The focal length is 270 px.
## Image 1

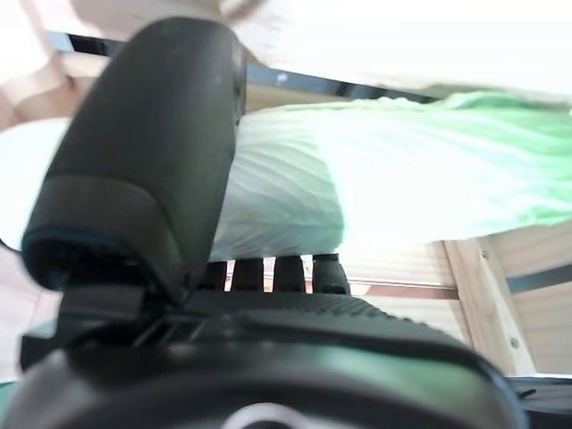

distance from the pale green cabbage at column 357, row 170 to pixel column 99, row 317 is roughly 8.9 cm
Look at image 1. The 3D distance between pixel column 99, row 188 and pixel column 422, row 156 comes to 10.7 cm.
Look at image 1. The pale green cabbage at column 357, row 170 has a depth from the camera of 10.0 cm.
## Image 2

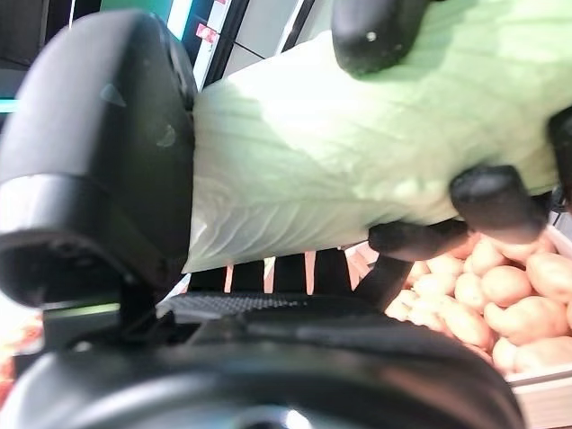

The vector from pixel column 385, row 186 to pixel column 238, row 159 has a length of 4.6 cm.
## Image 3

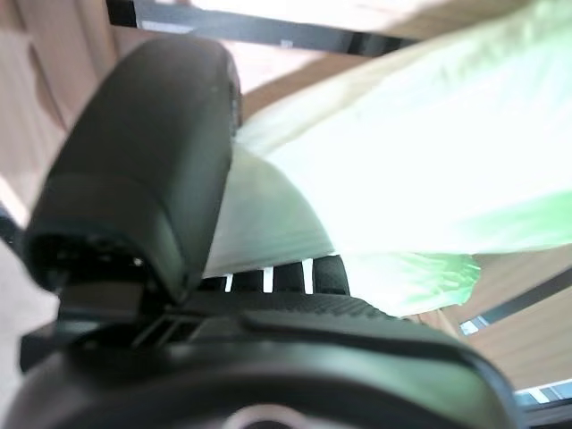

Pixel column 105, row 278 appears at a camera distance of 5.4 cm.
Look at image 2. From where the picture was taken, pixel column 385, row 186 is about 8.7 cm away.
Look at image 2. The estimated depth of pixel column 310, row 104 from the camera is 8.0 cm.
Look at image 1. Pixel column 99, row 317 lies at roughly 5.2 cm from the camera.
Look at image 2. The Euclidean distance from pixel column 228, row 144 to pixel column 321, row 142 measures 2.7 cm.
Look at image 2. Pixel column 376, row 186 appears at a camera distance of 8.6 cm.
